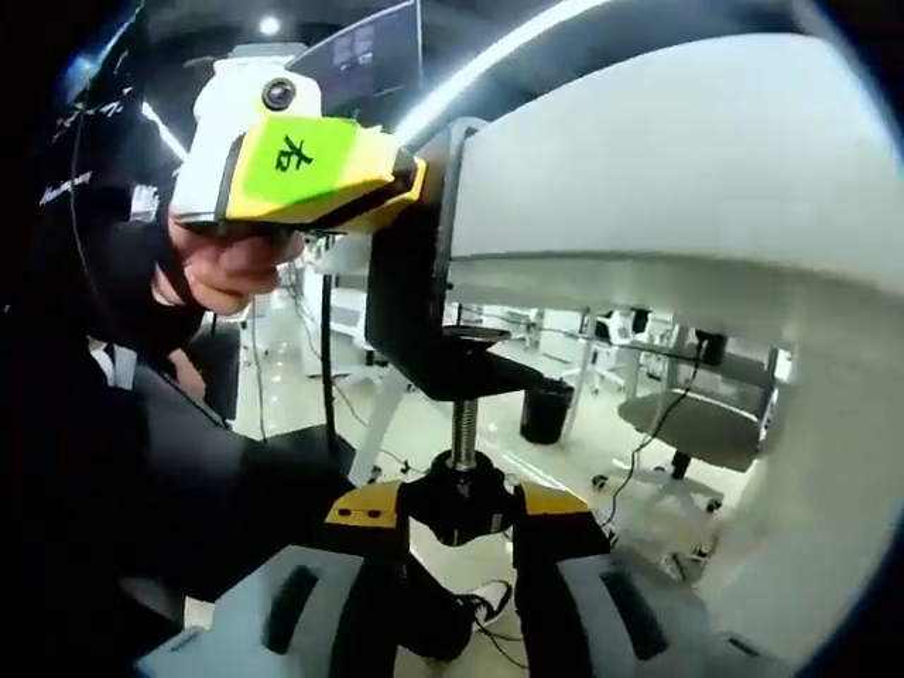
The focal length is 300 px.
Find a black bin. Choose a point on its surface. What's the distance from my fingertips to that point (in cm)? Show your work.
Where the fingertips would meet: at (489, 461), depth ≈ 12.8 cm
Black bin: at (544, 410), depth ≈ 129.3 cm
Ahead = object depth - fingertip depth = 129.3 - 12.8 = 116.5 cm
Right of the fingertips ≈ 34.9 cm
Down from the fingertips ≈ 26.2 cm
Distance = √(ahead² + right² + down²) = √(116.5² + 34.9² + 26.2²) = 124.4 cm
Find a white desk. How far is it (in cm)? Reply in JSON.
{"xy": [636, 168], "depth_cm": 2.1}
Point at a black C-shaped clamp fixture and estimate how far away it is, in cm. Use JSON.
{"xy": [410, 298], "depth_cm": 5.9}
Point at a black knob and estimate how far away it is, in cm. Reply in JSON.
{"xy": [461, 534], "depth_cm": 8.3}
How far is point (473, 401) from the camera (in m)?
0.089
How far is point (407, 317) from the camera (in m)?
0.061
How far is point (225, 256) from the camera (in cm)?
9.4
